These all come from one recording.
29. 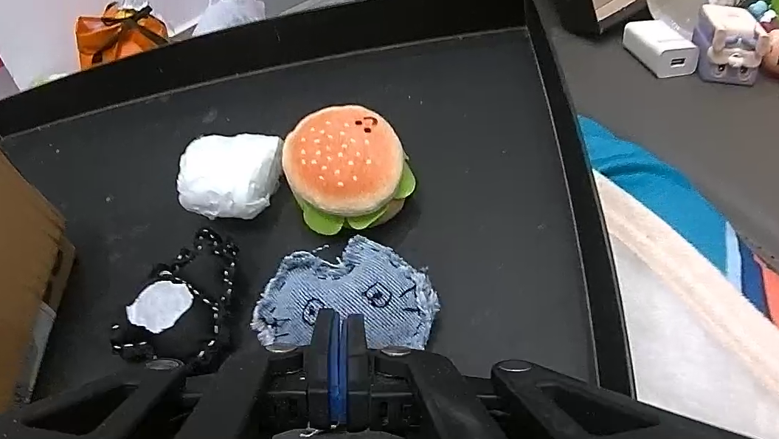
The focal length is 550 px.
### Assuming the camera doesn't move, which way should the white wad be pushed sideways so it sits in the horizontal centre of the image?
right

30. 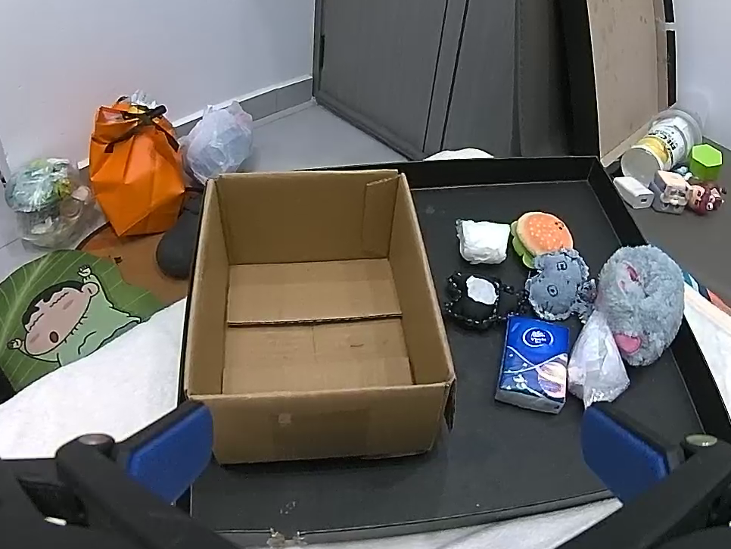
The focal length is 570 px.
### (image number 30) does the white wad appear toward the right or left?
right

